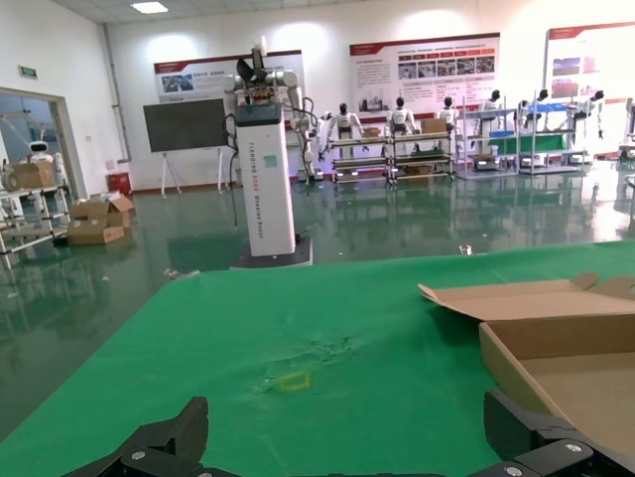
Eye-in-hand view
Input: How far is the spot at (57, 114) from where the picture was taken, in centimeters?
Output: It's roughly 572.2 centimeters from the lens.
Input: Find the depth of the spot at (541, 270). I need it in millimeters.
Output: Roughly 776 millimeters.
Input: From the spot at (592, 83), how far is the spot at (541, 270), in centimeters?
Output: ~710.1 centimeters
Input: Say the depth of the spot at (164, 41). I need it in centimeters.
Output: I'd say 646.7 centimeters.
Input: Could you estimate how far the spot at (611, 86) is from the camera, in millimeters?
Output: The camera is 6102 millimeters from the spot at (611, 86).
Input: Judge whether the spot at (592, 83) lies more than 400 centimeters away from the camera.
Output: Yes
